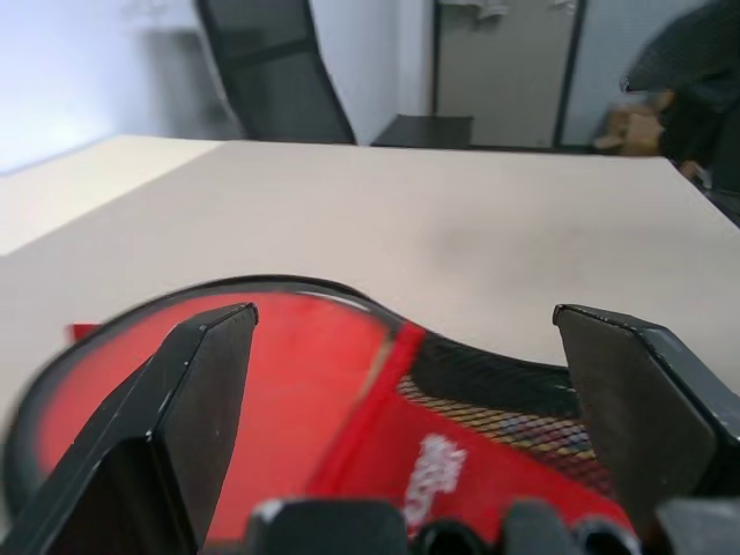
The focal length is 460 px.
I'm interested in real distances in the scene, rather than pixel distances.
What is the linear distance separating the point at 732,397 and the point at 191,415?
0.077 metres

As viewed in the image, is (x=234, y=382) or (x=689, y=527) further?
(x=234, y=382)

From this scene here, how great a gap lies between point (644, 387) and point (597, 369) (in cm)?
1.4

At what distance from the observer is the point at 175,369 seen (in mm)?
68

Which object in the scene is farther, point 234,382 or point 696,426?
point 234,382

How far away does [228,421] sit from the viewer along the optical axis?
82 millimetres

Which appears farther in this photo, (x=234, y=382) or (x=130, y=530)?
(x=234, y=382)

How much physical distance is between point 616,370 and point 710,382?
0.016 m

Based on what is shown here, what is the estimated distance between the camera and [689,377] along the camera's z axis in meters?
0.066

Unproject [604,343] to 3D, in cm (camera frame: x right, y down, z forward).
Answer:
(4.4, 1.2, 8.4)

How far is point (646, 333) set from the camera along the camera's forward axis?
75 mm

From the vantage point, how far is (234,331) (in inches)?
3.54

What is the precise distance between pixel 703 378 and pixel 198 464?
0.249 feet

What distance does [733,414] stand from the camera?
0.060 metres

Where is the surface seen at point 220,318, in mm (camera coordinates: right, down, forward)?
(-28, 8, 86)

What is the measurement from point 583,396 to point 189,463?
74 mm

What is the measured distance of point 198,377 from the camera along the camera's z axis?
7.0 centimetres

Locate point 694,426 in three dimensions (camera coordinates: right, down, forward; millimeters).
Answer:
(45, 21, 62)

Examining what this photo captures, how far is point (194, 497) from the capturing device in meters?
0.066

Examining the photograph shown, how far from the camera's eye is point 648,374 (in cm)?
7.1
